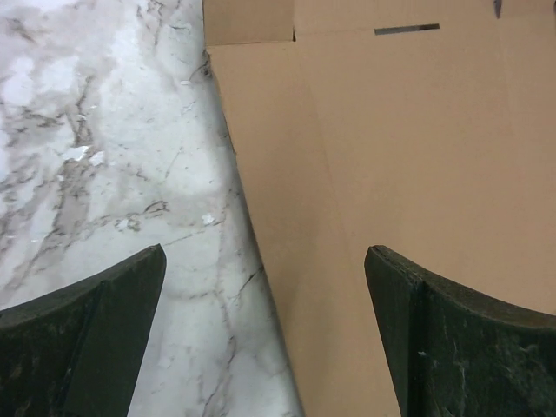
How far left or right should I steer the arm to line up with the cardboard located at column 408, row 142? [centimetres] Return JSON. Count right as positive.
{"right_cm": 9.9}
depth of the cardboard located at column 408, row 142
[centimetres] Return JSON.
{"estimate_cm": 23.8}
